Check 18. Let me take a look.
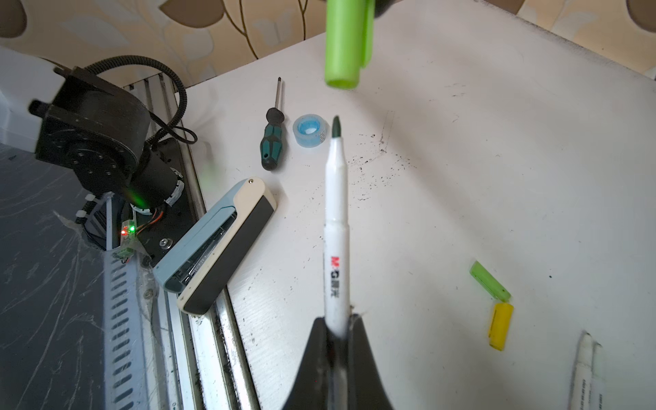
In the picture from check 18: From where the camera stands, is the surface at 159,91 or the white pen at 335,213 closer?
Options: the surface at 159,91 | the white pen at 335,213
the white pen at 335,213

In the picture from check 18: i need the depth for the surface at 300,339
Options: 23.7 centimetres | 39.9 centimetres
23.7 centimetres

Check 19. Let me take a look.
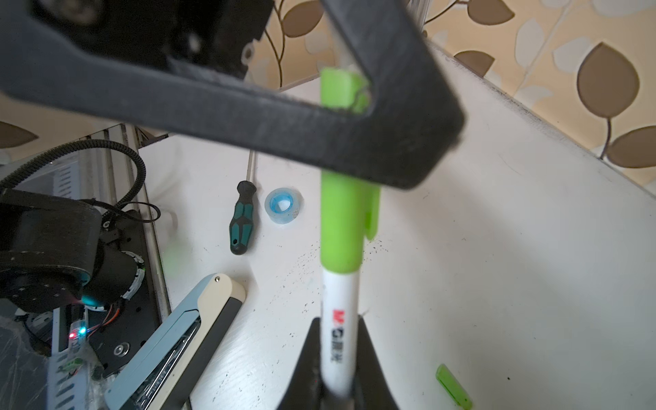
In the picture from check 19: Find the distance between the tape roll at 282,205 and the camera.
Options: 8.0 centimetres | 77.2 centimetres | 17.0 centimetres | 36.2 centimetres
36.2 centimetres

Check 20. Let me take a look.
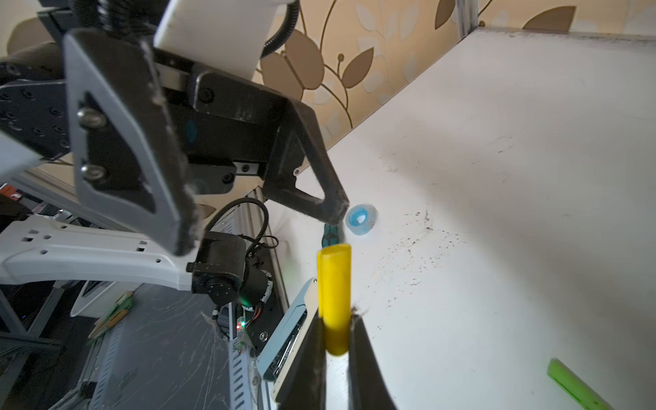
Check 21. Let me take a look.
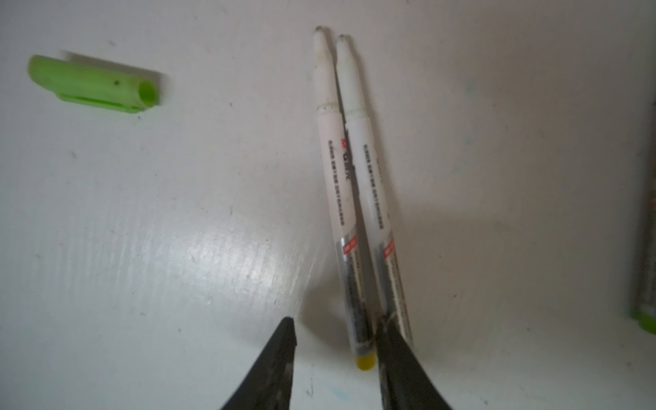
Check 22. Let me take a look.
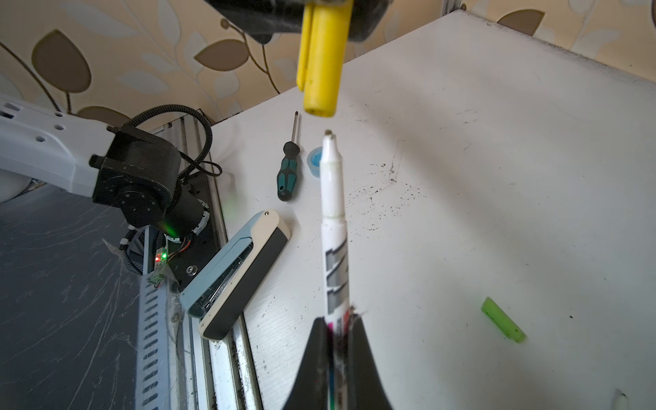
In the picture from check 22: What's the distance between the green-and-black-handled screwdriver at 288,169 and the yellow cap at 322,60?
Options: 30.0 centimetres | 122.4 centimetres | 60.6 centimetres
30.0 centimetres

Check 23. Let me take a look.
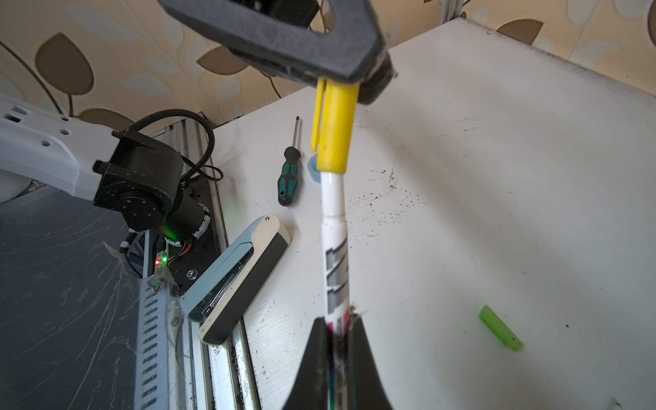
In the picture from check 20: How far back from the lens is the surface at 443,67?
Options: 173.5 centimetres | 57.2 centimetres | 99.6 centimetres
57.2 centimetres

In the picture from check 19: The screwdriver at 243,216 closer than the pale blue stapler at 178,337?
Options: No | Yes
No

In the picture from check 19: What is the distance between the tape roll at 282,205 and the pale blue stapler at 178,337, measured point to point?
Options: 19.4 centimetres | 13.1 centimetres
19.4 centimetres

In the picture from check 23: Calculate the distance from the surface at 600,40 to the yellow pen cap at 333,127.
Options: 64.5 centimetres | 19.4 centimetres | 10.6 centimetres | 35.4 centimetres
64.5 centimetres

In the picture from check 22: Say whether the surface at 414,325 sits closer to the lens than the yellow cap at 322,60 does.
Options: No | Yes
No

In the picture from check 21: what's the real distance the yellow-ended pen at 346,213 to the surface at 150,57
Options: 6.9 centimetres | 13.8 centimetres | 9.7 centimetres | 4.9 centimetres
9.7 centimetres

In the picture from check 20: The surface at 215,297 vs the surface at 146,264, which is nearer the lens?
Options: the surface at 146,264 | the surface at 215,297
the surface at 146,264

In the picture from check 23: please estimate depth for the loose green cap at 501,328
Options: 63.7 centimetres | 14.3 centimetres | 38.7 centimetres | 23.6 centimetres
23.6 centimetres

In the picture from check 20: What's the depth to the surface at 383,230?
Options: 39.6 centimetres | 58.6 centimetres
39.6 centimetres

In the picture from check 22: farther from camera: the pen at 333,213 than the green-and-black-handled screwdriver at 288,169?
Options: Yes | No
No

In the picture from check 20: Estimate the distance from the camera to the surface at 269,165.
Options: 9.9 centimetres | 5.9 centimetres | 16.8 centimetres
16.8 centimetres

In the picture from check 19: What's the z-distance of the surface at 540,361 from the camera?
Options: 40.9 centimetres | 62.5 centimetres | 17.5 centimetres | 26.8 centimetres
26.8 centimetres

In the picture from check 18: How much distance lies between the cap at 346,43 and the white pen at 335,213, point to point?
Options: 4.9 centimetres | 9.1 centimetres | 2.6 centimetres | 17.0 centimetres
4.9 centimetres

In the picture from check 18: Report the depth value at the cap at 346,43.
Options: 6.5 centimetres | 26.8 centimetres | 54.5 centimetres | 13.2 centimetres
6.5 centimetres

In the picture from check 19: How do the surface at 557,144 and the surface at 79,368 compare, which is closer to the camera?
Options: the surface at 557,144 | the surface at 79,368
the surface at 79,368

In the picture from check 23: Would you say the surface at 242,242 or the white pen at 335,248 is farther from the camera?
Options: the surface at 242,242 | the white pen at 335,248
the surface at 242,242

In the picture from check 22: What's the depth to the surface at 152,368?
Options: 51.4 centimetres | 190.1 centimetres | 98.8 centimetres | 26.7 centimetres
26.7 centimetres

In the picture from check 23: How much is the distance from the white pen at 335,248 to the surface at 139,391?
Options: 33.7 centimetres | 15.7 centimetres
33.7 centimetres

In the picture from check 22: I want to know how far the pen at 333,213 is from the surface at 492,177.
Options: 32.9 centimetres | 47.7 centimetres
32.9 centimetres

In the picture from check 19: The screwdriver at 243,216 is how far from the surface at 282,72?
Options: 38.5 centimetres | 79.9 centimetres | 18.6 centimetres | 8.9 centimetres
38.5 centimetres

